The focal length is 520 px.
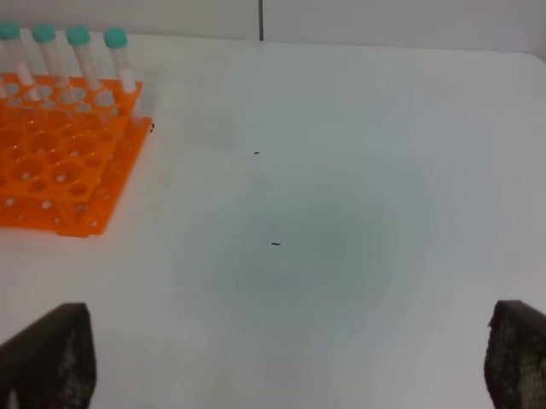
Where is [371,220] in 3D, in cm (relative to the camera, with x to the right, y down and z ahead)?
(9.2, 1.4, 49.6)

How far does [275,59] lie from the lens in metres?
0.672

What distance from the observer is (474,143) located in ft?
1.880

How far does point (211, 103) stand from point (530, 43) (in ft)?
1.391

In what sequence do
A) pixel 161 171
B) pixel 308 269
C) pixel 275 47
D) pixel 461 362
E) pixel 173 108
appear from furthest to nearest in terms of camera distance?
pixel 275 47, pixel 173 108, pixel 161 171, pixel 308 269, pixel 461 362

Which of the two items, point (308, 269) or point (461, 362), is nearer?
point (461, 362)

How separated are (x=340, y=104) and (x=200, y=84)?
17.0 cm

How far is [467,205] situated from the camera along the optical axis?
1.678 ft

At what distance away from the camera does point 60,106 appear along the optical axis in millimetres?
522

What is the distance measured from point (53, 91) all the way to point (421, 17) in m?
0.449

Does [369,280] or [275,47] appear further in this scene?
[275,47]

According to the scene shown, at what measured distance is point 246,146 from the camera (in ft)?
1.840

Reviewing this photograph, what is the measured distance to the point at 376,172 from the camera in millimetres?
539

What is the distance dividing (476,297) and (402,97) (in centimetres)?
27.6

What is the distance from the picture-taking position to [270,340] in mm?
410

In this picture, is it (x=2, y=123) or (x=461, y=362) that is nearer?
(x=461, y=362)

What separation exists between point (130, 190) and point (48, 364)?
1.424 ft

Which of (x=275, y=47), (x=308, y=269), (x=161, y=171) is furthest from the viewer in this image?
(x=275, y=47)

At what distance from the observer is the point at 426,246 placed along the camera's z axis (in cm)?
47.7

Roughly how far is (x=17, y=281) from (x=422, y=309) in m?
0.340

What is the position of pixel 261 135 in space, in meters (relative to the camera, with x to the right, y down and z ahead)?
(-0.015, -0.078, 0.573)

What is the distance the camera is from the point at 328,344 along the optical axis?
1.344 ft

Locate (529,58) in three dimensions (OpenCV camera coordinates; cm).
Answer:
(33.4, -19.3, 68.9)
